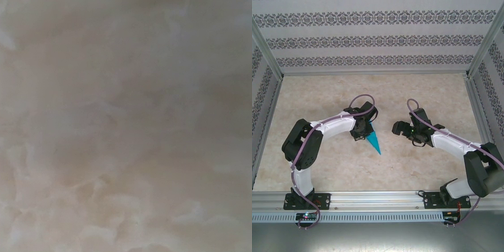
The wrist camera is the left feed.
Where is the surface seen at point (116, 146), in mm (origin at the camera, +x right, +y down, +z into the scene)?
(-4, 9, 149)

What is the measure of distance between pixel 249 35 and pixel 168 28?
1.17 inches

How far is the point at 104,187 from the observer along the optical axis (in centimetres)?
15.0

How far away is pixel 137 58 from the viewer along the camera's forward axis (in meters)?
0.15

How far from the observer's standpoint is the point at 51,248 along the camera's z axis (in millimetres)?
159

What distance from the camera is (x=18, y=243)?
0.17m

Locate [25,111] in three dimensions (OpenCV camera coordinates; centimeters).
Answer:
(-4.9, -0.7, 16.7)

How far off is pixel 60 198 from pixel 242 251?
7.9 cm

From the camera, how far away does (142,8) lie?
0.15 meters

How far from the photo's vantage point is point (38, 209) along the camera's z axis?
0.533 feet

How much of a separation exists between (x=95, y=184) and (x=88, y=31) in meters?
0.07

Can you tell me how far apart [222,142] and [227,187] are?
0.02 metres

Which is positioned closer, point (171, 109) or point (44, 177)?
point (171, 109)

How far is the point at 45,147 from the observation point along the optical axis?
0.16 meters

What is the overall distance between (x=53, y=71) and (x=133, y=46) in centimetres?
4.0

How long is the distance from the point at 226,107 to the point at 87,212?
2.85 inches

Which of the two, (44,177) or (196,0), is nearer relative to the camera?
(196,0)

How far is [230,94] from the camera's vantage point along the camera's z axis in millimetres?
134

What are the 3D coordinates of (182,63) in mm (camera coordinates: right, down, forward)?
(21, -24, 140)

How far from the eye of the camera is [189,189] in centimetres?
13.8
